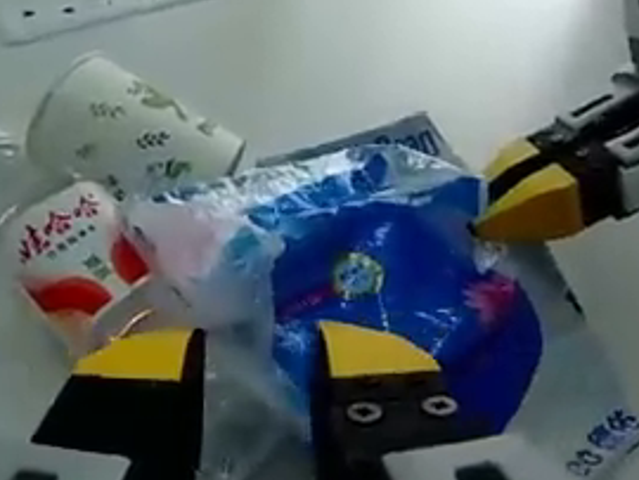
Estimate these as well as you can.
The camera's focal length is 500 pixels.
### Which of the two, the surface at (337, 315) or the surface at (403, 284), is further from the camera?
The surface at (403, 284)

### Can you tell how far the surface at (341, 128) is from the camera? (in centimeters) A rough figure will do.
Around 32 centimetres

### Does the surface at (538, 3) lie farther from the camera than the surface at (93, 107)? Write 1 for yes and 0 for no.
1

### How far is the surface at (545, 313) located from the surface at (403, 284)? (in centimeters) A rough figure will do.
Around 9 centimetres

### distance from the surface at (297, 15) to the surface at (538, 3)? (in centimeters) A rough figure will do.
Around 50 centimetres

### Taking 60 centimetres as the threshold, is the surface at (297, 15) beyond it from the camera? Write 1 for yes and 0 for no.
0

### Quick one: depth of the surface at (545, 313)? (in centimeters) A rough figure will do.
Around 22 centimetres

